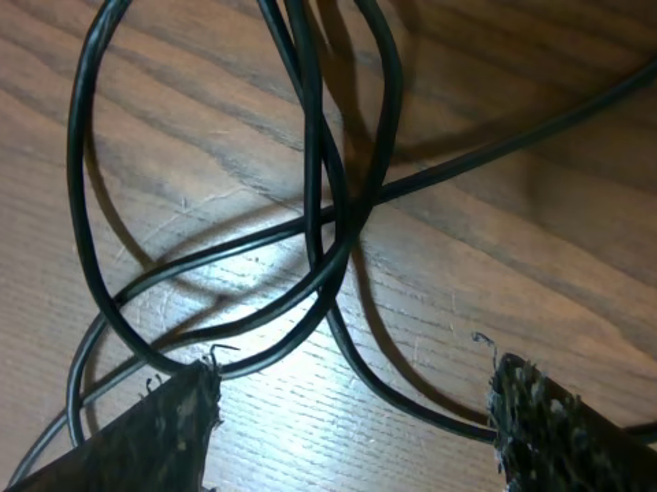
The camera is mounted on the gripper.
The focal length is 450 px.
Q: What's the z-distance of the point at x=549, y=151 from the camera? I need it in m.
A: 0.121
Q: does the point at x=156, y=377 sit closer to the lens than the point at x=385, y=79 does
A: No.
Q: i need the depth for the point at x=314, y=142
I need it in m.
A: 0.126
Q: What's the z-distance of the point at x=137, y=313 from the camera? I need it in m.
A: 0.161
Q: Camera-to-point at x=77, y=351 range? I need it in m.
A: 0.167
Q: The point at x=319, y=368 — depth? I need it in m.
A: 0.156
